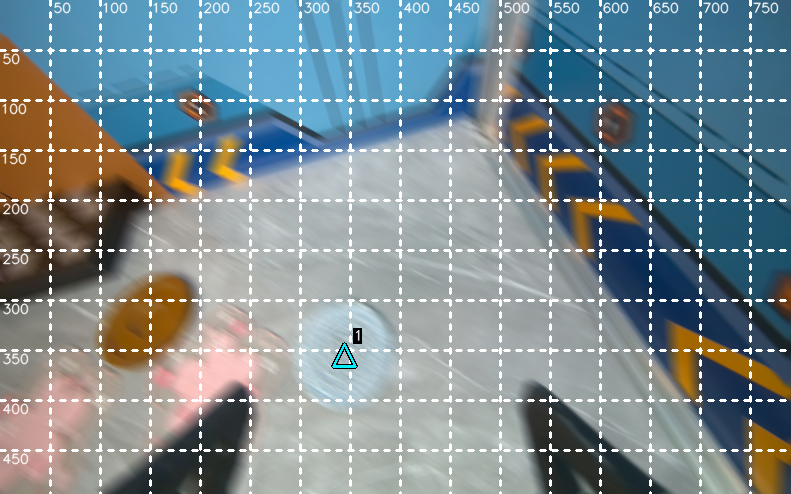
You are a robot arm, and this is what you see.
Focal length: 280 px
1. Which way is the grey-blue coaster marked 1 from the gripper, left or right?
left
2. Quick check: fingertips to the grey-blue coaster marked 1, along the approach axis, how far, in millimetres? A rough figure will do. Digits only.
155
